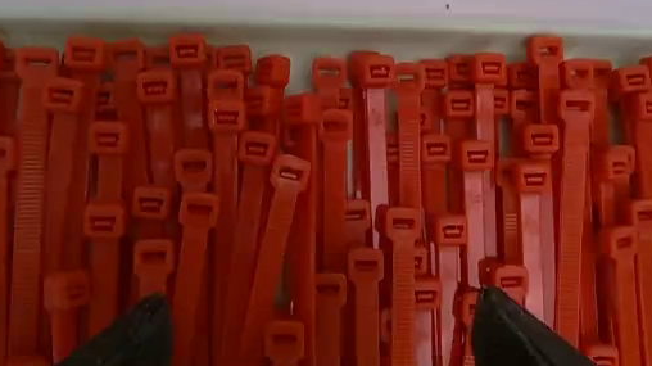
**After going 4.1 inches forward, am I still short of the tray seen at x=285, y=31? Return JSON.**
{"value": false}

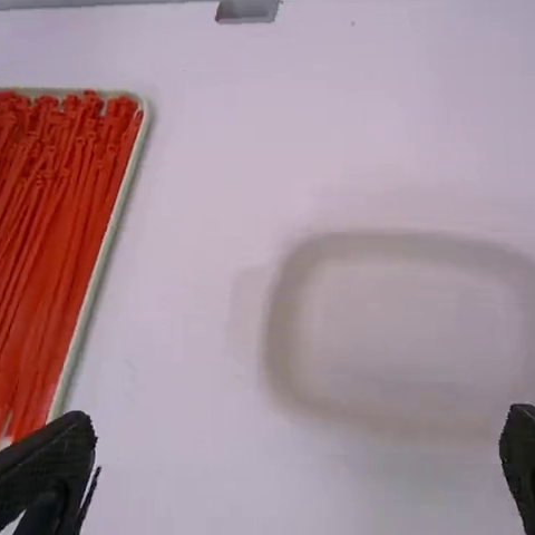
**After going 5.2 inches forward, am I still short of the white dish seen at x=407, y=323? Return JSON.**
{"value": true}

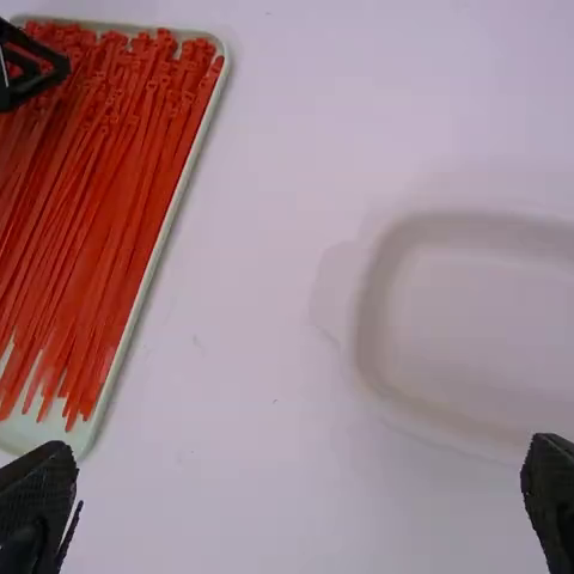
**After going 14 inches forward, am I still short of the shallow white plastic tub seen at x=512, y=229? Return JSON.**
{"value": false}

